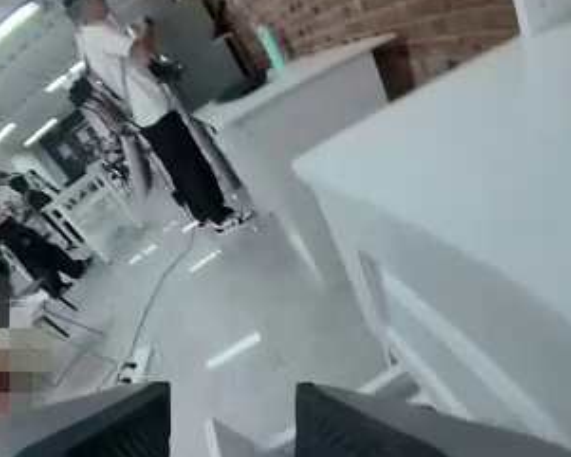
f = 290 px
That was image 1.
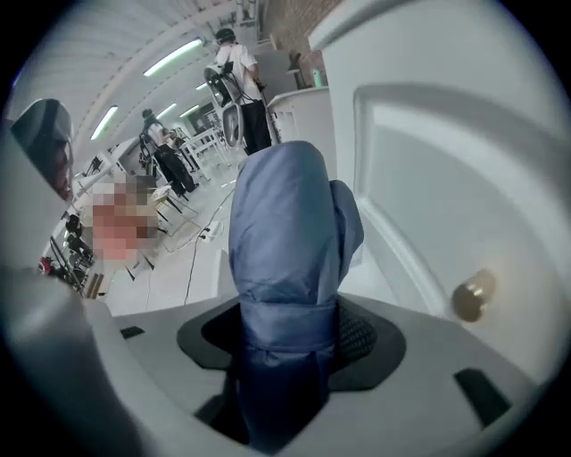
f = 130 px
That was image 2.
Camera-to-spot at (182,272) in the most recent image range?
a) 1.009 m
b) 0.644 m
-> a)
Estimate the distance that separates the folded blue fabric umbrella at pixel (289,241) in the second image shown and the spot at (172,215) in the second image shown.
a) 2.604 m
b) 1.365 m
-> a)
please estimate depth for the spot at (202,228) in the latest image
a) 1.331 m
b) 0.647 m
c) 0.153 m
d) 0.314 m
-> a)
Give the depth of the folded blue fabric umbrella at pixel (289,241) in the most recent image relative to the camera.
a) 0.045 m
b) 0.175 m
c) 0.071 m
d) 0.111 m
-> c)
